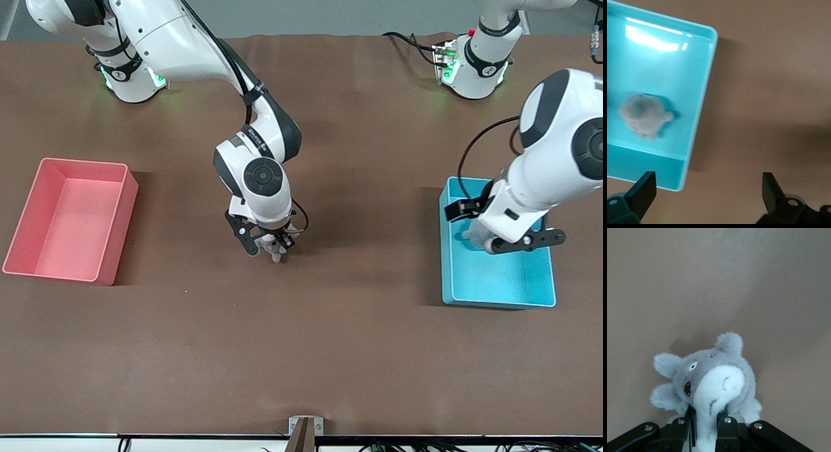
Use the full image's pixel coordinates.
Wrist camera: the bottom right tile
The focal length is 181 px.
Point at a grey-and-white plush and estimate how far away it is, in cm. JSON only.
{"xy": [710, 384], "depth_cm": 12.3}
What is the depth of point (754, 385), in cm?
16.1
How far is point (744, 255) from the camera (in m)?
0.187
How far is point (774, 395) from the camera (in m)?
0.209
